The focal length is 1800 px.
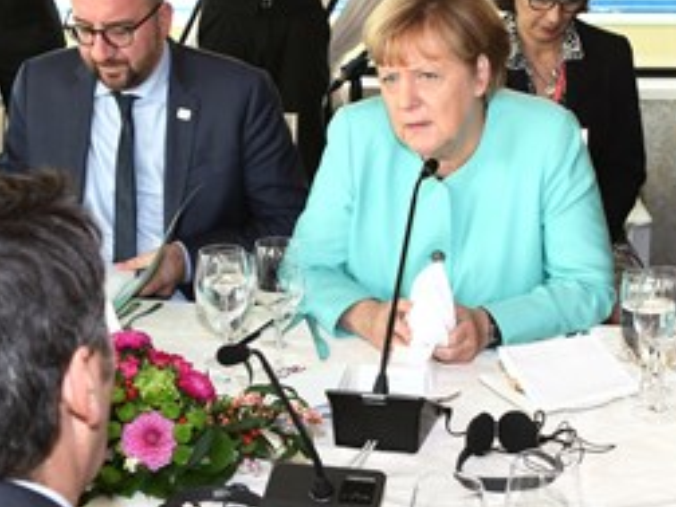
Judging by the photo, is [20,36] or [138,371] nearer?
[138,371]

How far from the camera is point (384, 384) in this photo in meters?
2.63

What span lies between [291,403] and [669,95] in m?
3.75

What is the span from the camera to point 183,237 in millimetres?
3908

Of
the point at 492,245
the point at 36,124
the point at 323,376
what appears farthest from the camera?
the point at 36,124

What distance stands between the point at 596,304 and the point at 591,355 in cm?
37

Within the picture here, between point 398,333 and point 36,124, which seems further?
point 36,124

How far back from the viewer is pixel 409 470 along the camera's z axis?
2.52 m

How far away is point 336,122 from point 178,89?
1.97ft

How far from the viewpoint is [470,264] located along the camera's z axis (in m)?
3.39

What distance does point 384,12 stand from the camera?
131 inches

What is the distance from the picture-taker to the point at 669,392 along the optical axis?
277 centimetres

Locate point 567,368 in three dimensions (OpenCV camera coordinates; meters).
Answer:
(0.37, 0.18, 2.88)

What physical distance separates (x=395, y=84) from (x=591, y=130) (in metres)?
1.63

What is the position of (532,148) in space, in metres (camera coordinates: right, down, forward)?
(0.36, -0.20, 3.39)

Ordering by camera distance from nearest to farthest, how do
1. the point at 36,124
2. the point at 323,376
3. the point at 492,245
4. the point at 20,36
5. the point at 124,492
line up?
the point at 124,492, the point at 323,376, the point at 492,245, the point at 36,124, the point at 20,36

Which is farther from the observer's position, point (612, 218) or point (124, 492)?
point (612, 218)

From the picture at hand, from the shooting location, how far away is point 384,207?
11.2 feet

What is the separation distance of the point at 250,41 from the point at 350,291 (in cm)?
279

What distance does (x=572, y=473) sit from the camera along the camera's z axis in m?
2.25

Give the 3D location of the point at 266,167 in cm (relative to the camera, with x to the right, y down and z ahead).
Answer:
(-16, -19, 399)

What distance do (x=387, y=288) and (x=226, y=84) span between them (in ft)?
2.59

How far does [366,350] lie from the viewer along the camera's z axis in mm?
3070
